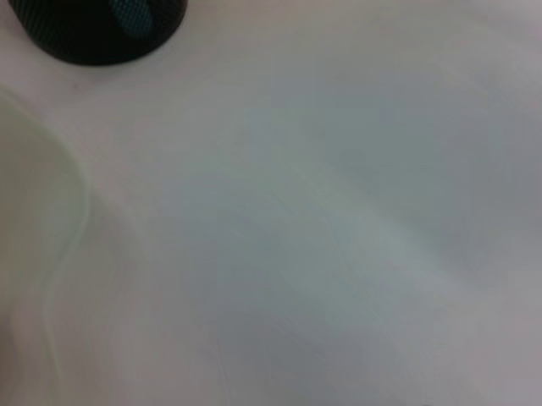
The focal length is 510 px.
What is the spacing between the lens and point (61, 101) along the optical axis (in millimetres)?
231

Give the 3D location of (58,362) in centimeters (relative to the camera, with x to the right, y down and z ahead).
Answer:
(-7.8, 6.0, 19.8)

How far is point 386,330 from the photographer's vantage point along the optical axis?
8.28 inches

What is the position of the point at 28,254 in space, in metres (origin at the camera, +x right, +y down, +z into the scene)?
(-0.094, 0.020, 0.207)

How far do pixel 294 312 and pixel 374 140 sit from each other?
0.087 metres

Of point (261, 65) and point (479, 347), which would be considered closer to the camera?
point (479, 347)

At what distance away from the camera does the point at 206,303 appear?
0.685ft

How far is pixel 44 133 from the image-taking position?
0.224 metres

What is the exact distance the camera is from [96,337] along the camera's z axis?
202 millimetres

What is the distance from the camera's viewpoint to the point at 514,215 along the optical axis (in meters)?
0.230

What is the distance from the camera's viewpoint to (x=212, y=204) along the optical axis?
222 mm

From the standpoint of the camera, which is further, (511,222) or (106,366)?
(511,222)

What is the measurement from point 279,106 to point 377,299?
9.7 centimetres

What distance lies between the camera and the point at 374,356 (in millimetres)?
207

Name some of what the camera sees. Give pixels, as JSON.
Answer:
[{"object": "black mesh pen holder", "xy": [89, 35]}]

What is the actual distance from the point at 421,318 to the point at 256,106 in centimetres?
11.7

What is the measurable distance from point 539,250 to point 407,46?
0.369ft
